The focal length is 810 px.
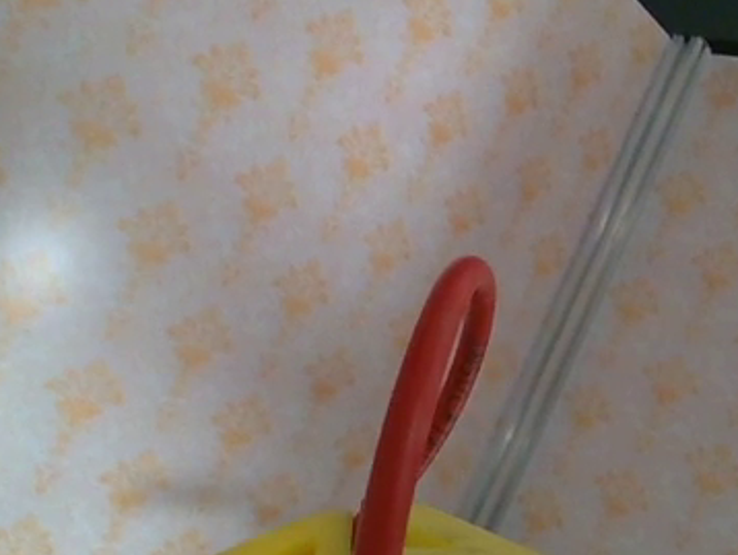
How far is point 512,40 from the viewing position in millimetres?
730

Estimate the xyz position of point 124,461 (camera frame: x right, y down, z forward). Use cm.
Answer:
(-18.4, 13.8, 61.4)

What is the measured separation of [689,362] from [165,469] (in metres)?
0.511

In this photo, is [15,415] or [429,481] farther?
[429,481]

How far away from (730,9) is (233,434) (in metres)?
3.402

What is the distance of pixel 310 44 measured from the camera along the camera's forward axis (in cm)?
60.2

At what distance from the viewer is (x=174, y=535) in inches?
26.27

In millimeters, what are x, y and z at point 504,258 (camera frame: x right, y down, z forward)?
(136, -19, 820)

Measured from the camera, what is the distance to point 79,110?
51.0 cm

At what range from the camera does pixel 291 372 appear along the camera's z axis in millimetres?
692

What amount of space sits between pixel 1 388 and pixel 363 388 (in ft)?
1.063

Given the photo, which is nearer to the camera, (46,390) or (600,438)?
(46,390)

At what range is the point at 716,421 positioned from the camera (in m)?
0.778

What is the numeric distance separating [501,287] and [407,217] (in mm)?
164

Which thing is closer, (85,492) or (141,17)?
(141,17)

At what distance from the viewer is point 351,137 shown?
0.654m

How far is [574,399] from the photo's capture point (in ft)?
2.888
